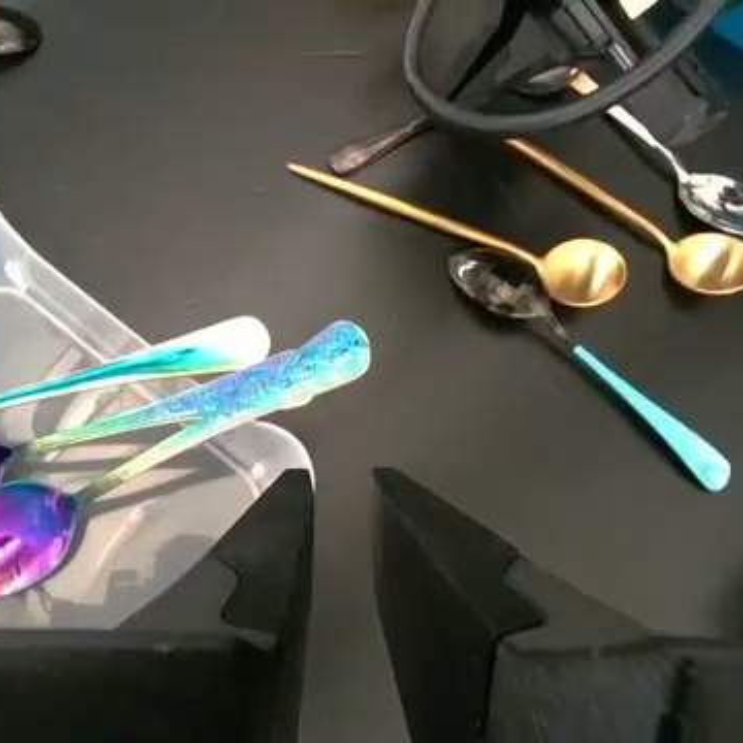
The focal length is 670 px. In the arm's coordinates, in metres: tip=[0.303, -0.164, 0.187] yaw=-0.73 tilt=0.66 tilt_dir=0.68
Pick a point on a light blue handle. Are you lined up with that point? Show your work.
Light blue handle: pixel (711, 467)
Where the gripper would land if lowered straight down: (245, 550)
Error right in the image ≈ 0.218 m
Error up in the image ≈ 0.038 m
Image right, in the arm's axes = (cos(yaw), sin(yaw)) = (cos(-0.73), sin(-0.73)) = (0.745, -0.667)
Image up, in the arm's axes = (-sin(yaw), cos(yaw)) = (0.667, 0.745)
Move = error right * image right + error up * image up = 0.218 * (0.745, -0.667) + 0.038 * (0.667, 0.745) = (0.188, -0.117) m
Target = tip + move = (0.303, -0.164) + (0.188, -0.117) = (0.491, -0.281) m
Length of the move = sqrt(0.188^2 + (-0.117)^2) = 0.221 m
Lined up (within 0.02 m)? 0.221 >= 0.02, so no
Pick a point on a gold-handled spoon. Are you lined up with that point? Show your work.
Gold-handled spoon: pixel (583, 267)
Where the gripper would land if lowered straight down: (245, 550)
Error right in the image ≈ 0.163 m
Error up in the image ≈ 0.135 m
Image right, in the arm's axes = (cos(yaw), sin(yaw)) = (cos(-0.73), sin(-0.73)) = (0.745, -0.667)
Image up, in the arm's axes = (-sin(yaw), cos(yaw)) = (0.667, 0.745)
Move = error right * image right + error up * image up = 0.163 * (0.745, -0.667) + 0.135 * (0.667, 0.745) = (0.211, -0.008) m
Target = tip + move = (0.303, -0.164) + (0.211, -0.008) = (0.514, -0.172) m
Length of the move = sqrt(0.211^2 + (-0.008)^2) = 0.211 m
Lined up (within 0.02 m)? 0.211 >= 0.02, so no
